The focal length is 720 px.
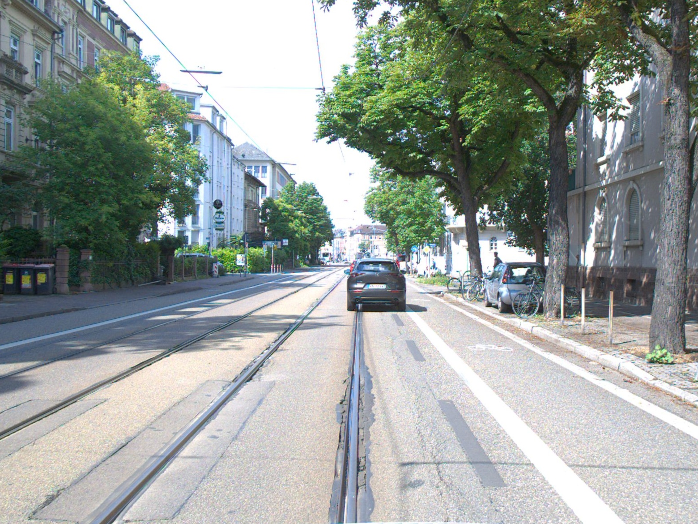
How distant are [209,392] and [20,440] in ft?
8.18

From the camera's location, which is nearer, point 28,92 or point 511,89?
point 511,89

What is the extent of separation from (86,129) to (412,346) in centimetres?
2254

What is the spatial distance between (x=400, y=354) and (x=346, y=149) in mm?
20680

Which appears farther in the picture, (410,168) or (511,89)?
(410,168)

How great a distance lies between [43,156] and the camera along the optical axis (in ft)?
109

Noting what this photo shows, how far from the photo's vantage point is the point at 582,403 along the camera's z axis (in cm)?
807

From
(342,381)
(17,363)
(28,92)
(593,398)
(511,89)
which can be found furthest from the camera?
(28,92)

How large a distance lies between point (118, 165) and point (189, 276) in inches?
658

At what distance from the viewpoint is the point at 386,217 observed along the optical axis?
242 feet

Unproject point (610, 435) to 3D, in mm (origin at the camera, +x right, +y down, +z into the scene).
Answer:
(2412, 1520, 6562)

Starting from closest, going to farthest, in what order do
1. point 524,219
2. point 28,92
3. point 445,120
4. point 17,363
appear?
point 17,363, point 445,120, point 28,92, point 524,219

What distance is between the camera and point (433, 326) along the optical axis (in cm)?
1712

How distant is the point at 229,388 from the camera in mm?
8866

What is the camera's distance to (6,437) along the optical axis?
6.29 m

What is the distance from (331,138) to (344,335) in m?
18.2

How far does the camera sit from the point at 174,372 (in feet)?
32.1

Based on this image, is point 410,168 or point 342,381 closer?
point 342,381

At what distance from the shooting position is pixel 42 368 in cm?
1031

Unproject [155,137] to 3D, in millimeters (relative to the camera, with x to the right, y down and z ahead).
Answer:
(-8810, -5408, 33460)

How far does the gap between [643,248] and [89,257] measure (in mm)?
21355

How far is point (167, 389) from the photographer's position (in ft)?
28.1

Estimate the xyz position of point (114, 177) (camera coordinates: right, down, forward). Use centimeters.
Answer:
(-1056, -364, 3309)
